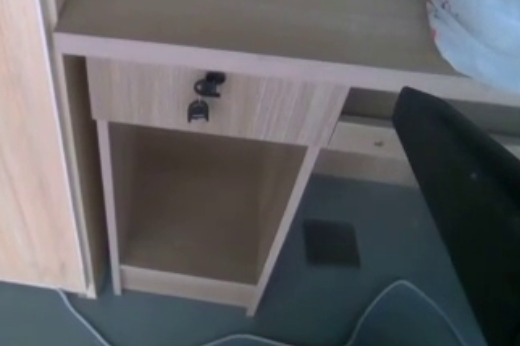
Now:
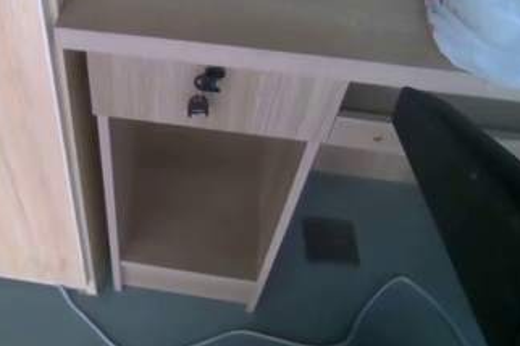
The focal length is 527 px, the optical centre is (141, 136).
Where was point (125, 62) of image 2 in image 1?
[124, 67]
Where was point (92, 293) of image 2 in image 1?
[92, 297]
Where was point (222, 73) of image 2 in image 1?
[222, 78]
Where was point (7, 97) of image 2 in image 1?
[6, 102]
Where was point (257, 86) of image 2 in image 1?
[258, 91]
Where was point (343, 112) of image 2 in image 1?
[344, 117]
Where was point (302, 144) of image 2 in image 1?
[303, 149]
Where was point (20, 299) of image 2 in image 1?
[19, 303]
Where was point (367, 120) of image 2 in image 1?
[368, 125]
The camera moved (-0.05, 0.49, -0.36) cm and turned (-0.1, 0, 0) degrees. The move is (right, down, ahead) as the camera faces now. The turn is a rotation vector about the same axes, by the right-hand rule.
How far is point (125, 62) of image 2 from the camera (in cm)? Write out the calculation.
In image 1: (124, 67)
Lens distortion: small
Corrected for the turn = (124, 67) rotated by (0.1, 0, 0) degrees = (124, 66)
Disparity in y = 66 - 62 = 4 px, too small to triangulate
Depth by eye: about 58.4 cm
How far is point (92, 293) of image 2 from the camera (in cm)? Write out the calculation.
In image 1: (92, 297)
Lens distortion: small
Corrected for the turn = (92, 297) rotated by (0.1, 0, 0) degrees = (92, 296)
Disparity in y = 296 - 293 = 3 px, too small to triangulate
Depth by eye: about 104.5 cm
